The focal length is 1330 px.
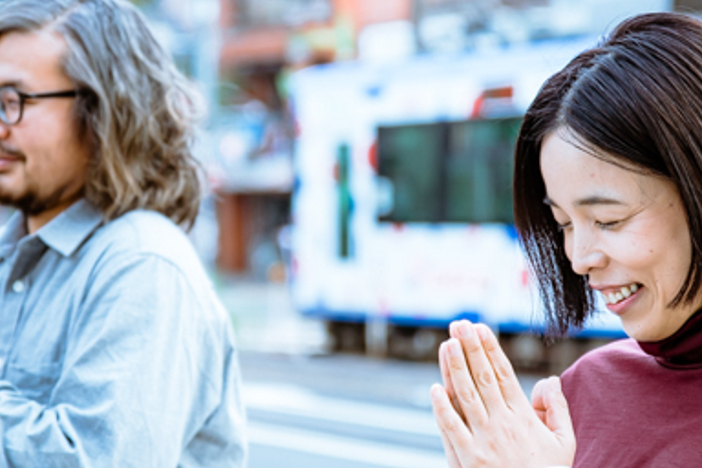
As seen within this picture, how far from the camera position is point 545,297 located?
1756mm

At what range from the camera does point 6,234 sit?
7.57 ft

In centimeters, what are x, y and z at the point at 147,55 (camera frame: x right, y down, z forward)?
(-35, -31, 228)

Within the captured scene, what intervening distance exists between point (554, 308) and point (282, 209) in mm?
36496

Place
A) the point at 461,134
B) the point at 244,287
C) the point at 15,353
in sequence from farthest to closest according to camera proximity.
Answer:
the point at 244,287 > the point at 461,134 > the point at 15,353

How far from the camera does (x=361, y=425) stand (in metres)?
10.7

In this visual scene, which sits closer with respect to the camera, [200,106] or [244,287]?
[200,106]

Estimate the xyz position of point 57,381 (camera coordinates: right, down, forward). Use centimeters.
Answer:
(-44, 22, 198)

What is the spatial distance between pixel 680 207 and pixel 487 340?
0.83 feet

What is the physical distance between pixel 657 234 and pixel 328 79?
1422 centimetres

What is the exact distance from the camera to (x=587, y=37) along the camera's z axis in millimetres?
12557

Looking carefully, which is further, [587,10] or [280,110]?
[280,110]

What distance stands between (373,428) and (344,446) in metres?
0.87

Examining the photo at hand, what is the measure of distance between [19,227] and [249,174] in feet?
112

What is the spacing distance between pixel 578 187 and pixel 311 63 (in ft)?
109

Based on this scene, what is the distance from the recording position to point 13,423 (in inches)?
72.4

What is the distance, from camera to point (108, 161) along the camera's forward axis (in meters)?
2.13

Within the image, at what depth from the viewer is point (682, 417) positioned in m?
1.47

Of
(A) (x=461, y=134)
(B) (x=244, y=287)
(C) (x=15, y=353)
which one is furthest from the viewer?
(B) (x=244, y=287)

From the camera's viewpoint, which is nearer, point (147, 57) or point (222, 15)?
point (147, 57)

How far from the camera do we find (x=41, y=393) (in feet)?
6.62

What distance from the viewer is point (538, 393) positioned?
60.8 inches

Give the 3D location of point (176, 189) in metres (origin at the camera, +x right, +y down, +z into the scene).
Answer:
(-0.30, -0.08, 2.25)
